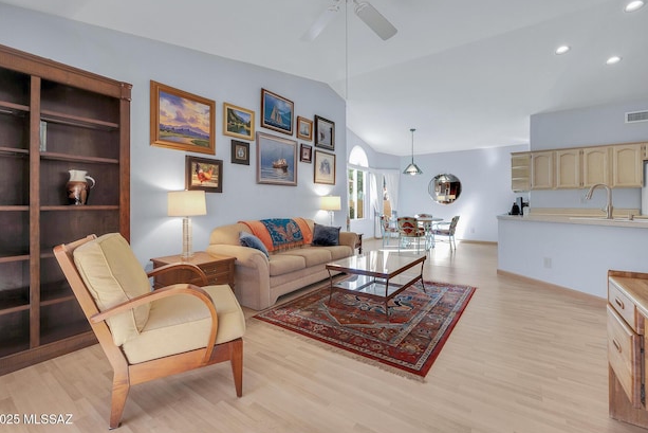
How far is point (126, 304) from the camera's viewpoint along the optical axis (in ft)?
4.69

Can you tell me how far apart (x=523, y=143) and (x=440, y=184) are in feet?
7.55

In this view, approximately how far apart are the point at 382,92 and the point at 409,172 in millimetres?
2317

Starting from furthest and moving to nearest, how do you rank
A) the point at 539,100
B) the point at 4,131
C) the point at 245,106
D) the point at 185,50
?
the point at 539,100 > the point at 245,106 > the point at 185,50 > the point at 4,131

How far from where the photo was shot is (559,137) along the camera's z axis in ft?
17.9

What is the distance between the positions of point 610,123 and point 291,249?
574 cm

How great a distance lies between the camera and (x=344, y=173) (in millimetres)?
6287

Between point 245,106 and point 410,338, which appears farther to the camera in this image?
point 245,106

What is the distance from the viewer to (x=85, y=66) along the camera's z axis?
257 cm

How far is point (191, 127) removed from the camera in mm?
3438

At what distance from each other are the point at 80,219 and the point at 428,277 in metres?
4.30

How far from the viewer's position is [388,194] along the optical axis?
31.3 ft

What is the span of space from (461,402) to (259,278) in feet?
6.78

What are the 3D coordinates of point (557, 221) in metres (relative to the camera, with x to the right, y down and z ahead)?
(2.93, 0.06, 3.76)

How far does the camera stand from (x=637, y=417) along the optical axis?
155 centimetres

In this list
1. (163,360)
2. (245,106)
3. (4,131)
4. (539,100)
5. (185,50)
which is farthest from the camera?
(539,100)

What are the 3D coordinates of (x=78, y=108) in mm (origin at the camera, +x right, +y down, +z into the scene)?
(-2123, -934, 2517)

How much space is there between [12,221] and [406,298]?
3.71 m

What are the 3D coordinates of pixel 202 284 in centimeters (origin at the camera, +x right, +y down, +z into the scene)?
(-106, 59, 258)

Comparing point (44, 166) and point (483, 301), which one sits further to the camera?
point (483, 301)

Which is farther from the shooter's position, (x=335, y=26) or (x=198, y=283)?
(x=335, y=26)

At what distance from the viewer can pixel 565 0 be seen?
3.07 metres

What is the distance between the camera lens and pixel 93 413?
5.30 feet
